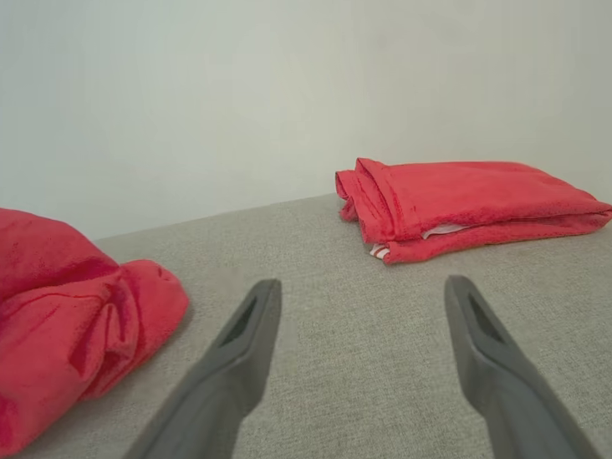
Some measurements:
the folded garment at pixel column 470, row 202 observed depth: 322 millimetres
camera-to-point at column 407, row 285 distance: 283 millimetres
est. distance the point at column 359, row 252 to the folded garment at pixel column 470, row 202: 100 millimetres
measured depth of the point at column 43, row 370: 209 millimetres
